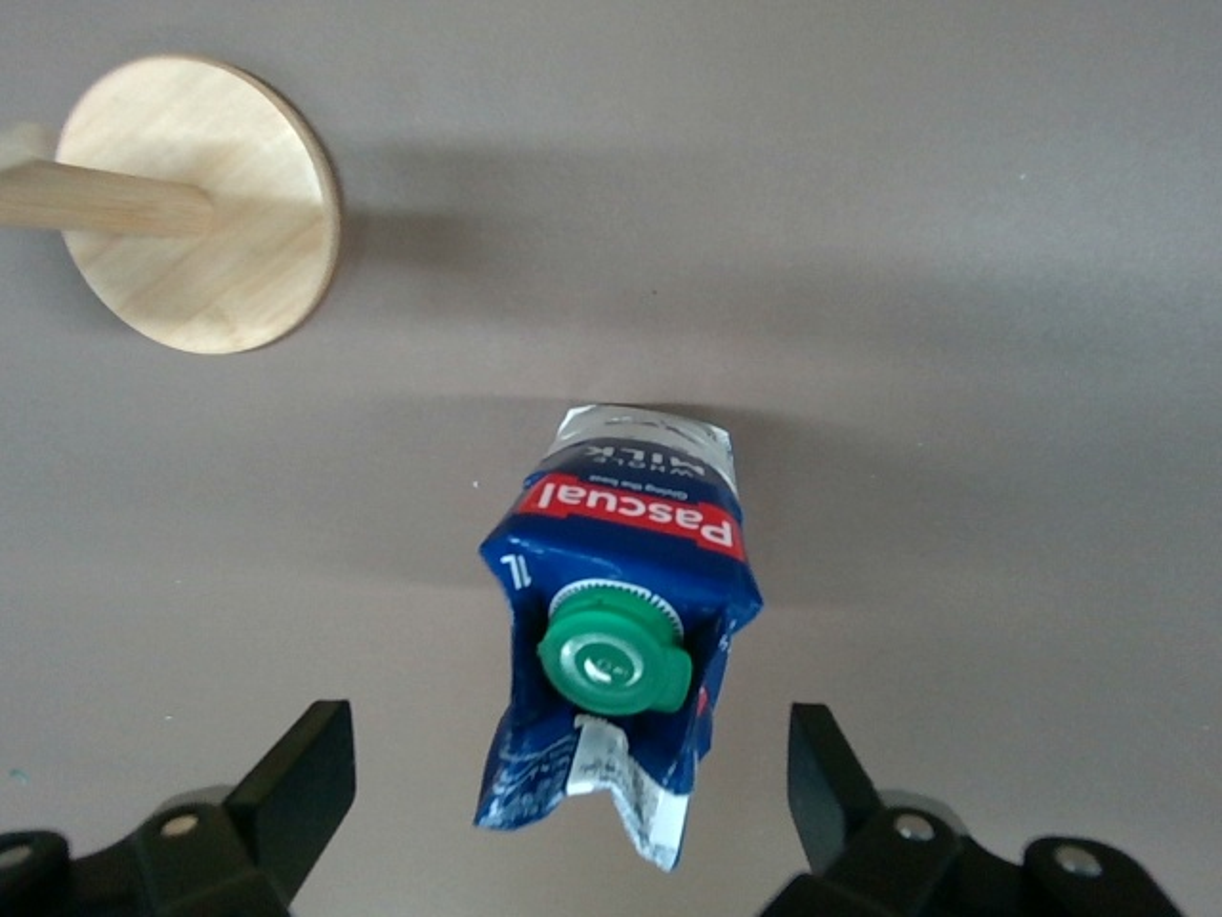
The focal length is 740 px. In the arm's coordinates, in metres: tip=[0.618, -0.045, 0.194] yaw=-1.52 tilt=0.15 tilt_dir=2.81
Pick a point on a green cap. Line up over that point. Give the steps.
Green cap: at (613, 654)
Where the gripper would land: (576, 714)
Error right in the image ≈ 0.009 m
Error up in the image ≈ 0.020 m
Image right, in the arm's axes = (cos(yaw), sin(yaw)) = (cos(-1.52), sin(-1.52)) = (0.051, -0.999)
Image up, in the arm's axes = (-sin(yaw), cos(yaw)) = (0.999, 0.051)
Move = error right × image right + error up × image up = 0.009 × (0.051, -0.999) + 0.020 × (0.999, 0.051) = (0.020, -0.008) m
Target = tip + move = (0.618, -0.045) + (0.020, -0.008) = (0.638, -0.053) m
Distance to move = √(0.020² + (-0.008)²) = 0.022 m
Already lined up (within 0.02 m)? 0.022 ≥ 0.02, so no
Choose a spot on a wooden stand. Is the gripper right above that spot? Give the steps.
Wooden stand: at (188, 191)
Where the gripper would land: (576, 714)
Error right in the image ≈ -0.176 m
Error up in the image ≈ 0.142 m
Image right, in the arm's axes = (cos(yaw), sin(yaw)) = (cos(-1.52), sin(-1.52)) = (0.051, -0.999)
Image up, in the arm's axes = (-sin(yaw), cos(yaw)) = (0.999, 0.051)
Move = error right × image right + error up × image up = -0.176 × (0.051, -0.999) + 0.142 × (0.999, 0.051) = (0.133, 0.183) m
Target = tip + move = (0.618, -0.045) + (0.133, 0.183) = (0.751, 0.138) m
Distance to move = √(0.133² + 0.183²) = 0.226 m
Lined up (within 0.02 m)? 0.226 ≥ 0.02, so no
